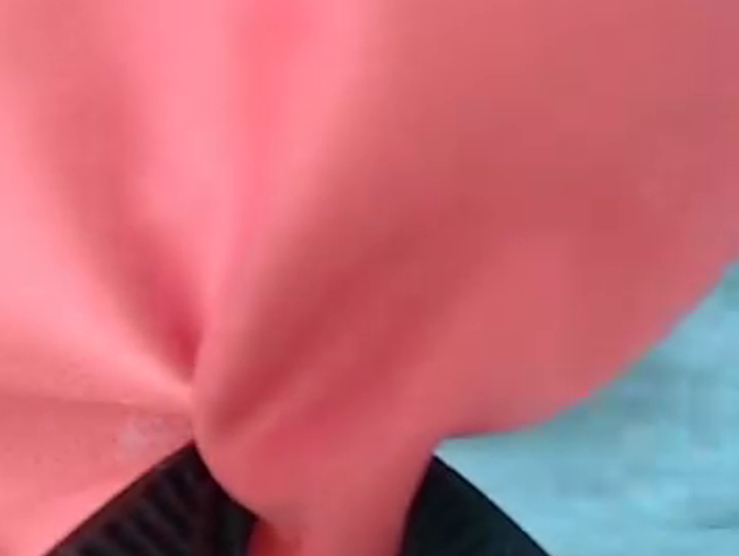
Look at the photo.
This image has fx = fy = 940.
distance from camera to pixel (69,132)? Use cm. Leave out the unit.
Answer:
12.5
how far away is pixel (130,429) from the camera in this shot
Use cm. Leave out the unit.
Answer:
15.3
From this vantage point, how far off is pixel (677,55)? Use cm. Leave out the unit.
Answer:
11.3
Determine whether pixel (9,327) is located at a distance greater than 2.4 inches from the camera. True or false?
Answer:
true
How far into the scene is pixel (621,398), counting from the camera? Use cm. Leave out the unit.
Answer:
15.3
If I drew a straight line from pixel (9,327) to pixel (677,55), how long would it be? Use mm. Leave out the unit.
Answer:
102
